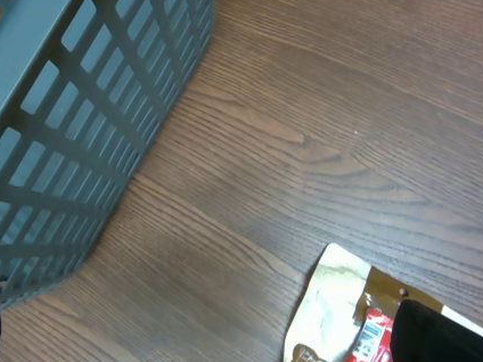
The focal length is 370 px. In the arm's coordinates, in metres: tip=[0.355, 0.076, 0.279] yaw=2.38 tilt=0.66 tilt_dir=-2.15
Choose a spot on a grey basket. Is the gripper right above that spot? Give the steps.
Grey basket: at (7, 237)
Spot straight below the gripper: (227, 278)
Gap right in the image ~ -0.120 m
Gap up in the image ~ 0.028 m
Image right, in the arm's axes = (cos(yaw), sin(yaw)) = (cos(2.38), sin(2.38)) = (-0.724, 0.690)
Image up, in the arm's axes = (-sin(yaw), cos(yaw)) = (-0.690, -0.724)
Move = gap right * image right + gap up * image up = -0.120 * (-0.724, 0.690) + 0.028 * (-0.690, -0.724) = (0.068, -0.103) m
Goal = tip + move = (0.355, 0.076) + (0.068, -0.103) = (0.423, -0.027) m
Distance to move = sqrt(0.068**2 + (-0.103)**2) = 0.123 m
Lined up (within 0.02 m)? 0.123 >= 0.02, so no
